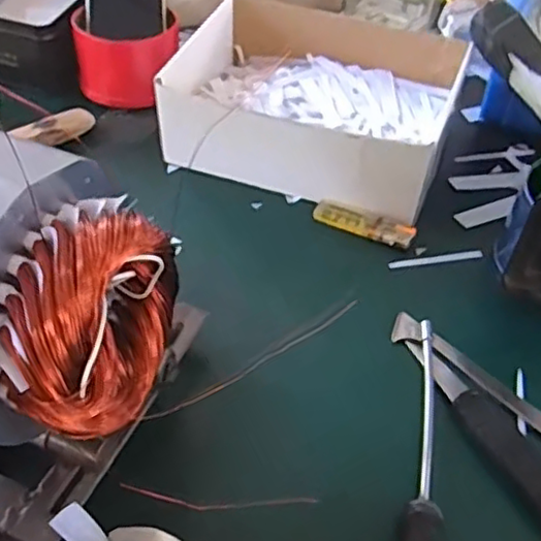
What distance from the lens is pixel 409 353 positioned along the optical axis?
486mm

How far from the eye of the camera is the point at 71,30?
2.216 ft

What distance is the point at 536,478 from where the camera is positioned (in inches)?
16.21

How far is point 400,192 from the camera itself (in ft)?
1.844

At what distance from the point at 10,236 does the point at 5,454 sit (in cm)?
16.9

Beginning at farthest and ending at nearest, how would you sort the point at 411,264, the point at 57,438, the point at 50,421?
the point at 411,264, the point at 57,438, the point at 50,421

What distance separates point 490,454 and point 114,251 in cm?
27.7

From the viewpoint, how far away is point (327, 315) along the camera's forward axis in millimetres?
408

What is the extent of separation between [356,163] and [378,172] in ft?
0.063

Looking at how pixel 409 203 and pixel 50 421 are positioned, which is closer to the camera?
pixel 50 421

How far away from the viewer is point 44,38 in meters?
0.676

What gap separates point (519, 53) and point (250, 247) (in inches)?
11.03

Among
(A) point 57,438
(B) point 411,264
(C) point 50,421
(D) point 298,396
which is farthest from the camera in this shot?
(B) point 411,264

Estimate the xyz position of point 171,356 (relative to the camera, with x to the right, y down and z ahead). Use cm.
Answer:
(-6.4, 5.8, 42.1)

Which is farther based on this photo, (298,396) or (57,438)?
(298,396)

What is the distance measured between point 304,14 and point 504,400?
0.438 m

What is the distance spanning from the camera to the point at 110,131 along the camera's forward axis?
686 mm

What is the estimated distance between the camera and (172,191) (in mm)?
628

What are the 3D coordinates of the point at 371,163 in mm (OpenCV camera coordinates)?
(79, -80, 554)

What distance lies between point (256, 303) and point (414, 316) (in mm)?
123

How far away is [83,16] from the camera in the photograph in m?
0.697

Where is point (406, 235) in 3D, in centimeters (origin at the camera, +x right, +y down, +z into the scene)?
(11.2, -2.4, 56.5)
